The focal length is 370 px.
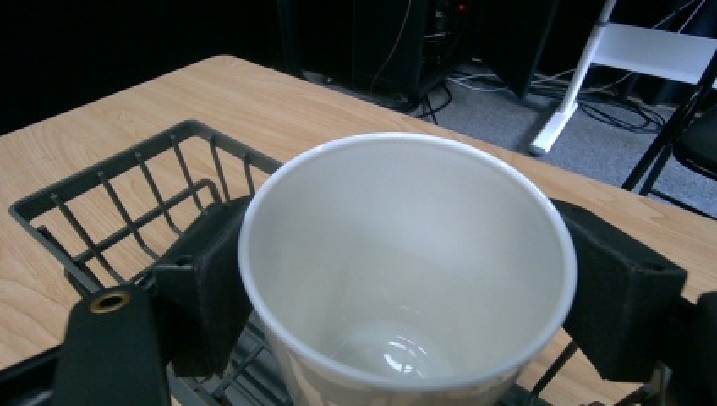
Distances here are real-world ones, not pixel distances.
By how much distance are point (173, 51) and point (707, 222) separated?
48.63 inches

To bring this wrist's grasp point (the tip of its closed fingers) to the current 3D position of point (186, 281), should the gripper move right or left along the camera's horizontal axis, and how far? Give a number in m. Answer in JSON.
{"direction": "left", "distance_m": 0.038}

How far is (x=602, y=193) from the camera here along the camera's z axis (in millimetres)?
318

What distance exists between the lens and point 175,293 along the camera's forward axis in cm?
6.5

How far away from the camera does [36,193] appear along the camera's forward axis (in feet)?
0.517

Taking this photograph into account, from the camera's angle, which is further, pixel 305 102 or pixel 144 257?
pixel 305 102

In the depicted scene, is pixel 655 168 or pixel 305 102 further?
pixel 655 168

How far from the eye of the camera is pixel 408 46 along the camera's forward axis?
134.2cm

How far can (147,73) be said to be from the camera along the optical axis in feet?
3.442

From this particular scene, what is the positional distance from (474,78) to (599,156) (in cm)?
75.1

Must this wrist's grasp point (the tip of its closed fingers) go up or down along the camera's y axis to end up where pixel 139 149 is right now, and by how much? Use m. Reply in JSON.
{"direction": "up", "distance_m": 0.034}

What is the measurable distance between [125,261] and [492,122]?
155.6cm

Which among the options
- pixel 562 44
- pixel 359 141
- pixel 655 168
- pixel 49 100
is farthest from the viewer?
pixel 562 44

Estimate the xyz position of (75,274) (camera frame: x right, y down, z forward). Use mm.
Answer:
(-103, 26, 133)

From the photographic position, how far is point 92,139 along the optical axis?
0.377 metres

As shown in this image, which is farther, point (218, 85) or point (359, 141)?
point (218, 85)

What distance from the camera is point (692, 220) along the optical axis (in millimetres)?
294

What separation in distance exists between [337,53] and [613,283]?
1412 millimetres

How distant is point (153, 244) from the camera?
0.273 meters

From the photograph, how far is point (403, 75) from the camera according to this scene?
1.419 meters

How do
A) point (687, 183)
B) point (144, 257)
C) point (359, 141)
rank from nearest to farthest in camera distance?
point (359, 141), point (144, 257), point (687, 183)

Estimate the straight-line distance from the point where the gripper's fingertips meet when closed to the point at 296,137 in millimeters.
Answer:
290

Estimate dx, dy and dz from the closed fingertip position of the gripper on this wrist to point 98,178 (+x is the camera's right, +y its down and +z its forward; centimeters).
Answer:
(-13.3, -1.8, 6.3)

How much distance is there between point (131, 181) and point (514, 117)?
1597mm

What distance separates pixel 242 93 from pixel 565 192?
1.223ft

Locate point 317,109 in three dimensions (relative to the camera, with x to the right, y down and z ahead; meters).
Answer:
(-0.047, -0.109, 0.428)

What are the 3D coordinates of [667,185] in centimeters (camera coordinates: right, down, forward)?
(108.3, -6.1, 127.7)
